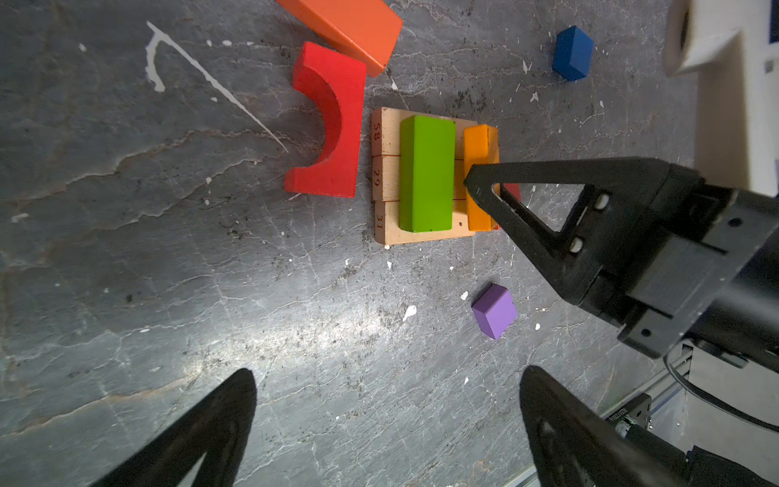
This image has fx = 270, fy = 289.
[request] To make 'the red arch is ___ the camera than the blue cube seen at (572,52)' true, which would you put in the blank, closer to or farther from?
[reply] closer to
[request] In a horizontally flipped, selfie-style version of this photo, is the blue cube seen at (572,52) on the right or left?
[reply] left
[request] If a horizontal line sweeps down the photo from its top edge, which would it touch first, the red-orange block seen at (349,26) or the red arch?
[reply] the red-orange block
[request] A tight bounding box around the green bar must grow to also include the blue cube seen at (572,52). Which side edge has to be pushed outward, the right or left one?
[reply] right
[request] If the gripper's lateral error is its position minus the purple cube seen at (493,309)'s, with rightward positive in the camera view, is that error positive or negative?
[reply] negative
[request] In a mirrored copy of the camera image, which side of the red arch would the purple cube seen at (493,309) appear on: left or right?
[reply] left
